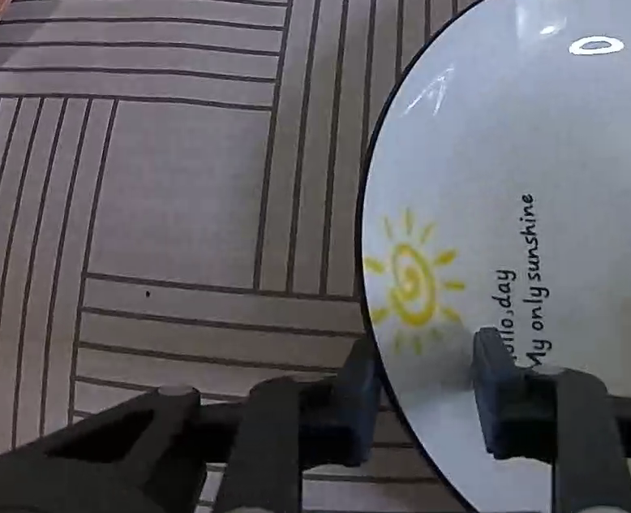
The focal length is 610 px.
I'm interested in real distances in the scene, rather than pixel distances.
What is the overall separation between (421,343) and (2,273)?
14.4 cm

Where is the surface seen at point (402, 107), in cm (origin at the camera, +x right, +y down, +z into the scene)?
(2.4, -4.2, 16.7)

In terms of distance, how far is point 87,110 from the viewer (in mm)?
211

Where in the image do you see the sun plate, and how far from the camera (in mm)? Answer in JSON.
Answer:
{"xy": [619, 208], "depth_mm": 181}

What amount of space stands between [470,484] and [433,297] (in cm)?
5.1

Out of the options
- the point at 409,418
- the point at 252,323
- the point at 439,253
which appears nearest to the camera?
the point at 409,418

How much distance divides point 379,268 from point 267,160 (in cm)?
6.9

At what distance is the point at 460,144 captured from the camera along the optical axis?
17.5cm

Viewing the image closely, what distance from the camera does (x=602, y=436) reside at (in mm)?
76

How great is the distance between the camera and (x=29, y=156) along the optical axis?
0.21 m

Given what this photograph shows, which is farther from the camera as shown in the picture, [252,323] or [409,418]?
[252,323]

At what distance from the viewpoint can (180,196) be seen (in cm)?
20.4

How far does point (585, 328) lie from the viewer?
175mm

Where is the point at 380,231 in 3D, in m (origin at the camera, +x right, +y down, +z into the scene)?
(0.017, -0.007, 0.162)

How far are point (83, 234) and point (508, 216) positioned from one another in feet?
0.46

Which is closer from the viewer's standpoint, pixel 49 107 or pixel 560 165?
pixel 560 165

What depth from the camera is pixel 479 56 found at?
0.18 metres

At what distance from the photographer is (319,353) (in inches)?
7.57
